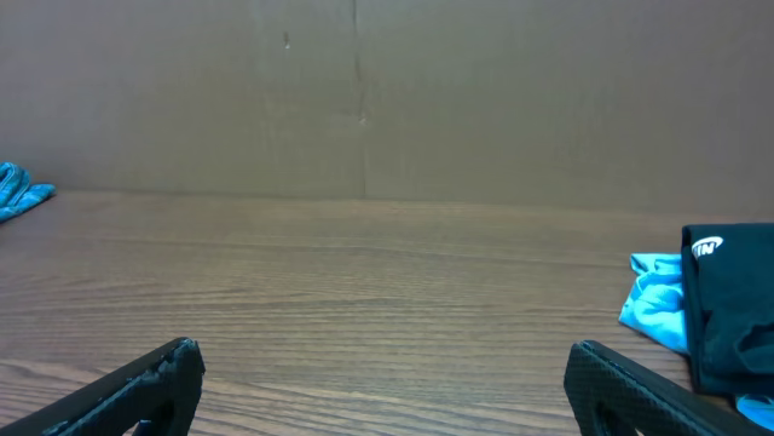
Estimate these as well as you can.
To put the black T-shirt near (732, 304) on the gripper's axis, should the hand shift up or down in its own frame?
Down.
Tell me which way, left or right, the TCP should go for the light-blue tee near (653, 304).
Right.
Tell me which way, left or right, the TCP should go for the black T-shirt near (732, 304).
Right.
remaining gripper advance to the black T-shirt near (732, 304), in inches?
Approximately 6.7 in.
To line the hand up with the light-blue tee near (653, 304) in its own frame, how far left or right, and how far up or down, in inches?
Right 9.8 in, down 6.0 in.
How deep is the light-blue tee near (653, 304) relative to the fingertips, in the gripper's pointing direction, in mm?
Approximately 224 mm.
